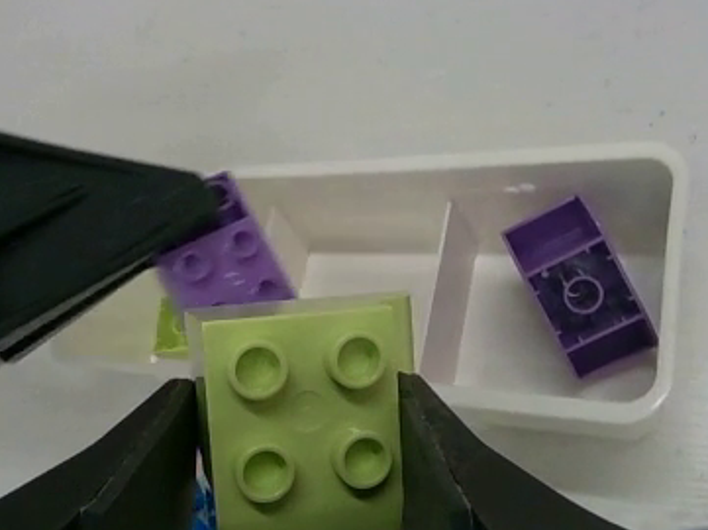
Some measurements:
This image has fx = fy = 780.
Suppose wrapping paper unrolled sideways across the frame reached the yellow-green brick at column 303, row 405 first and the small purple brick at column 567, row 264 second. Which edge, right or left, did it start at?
left
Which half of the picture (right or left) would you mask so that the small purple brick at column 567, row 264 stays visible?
left
